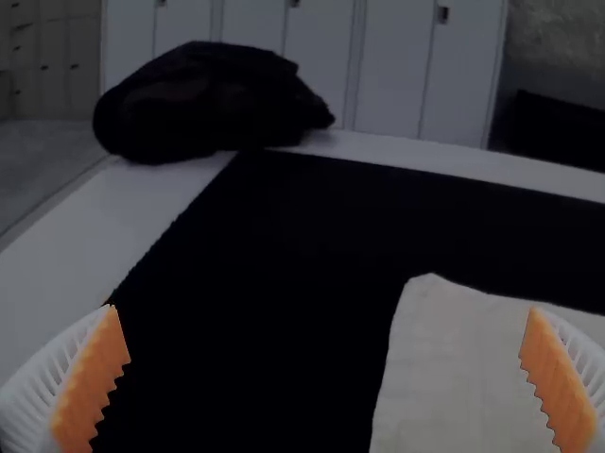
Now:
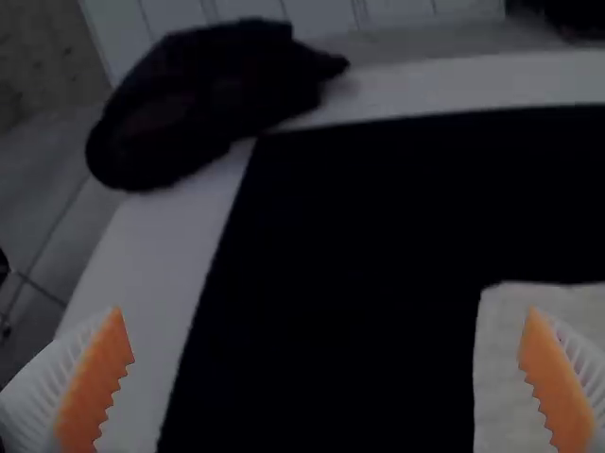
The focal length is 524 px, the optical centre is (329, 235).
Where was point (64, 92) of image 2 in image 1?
[58, 107]
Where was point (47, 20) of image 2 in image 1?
[67, 28]
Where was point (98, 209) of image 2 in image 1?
hidden
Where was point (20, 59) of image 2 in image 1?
[30, 57]
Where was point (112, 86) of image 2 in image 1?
hidden
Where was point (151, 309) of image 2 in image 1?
[115, 233]
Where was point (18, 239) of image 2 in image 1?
out of view
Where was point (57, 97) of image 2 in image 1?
[50, 109]
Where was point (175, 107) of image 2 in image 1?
[185, 95]
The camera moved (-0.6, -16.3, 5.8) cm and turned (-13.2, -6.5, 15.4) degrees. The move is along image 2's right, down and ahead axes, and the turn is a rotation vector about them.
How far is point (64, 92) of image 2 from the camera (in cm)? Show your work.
In image 1: (58, 107)
Lens distortion: too large to triangulate
Estimated depth ~ 378.4 cm
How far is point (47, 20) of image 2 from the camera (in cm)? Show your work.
In image 1: (67, 28)
Lens distortion: too large to triangulate
Estimated depth ~ 329.7 cm
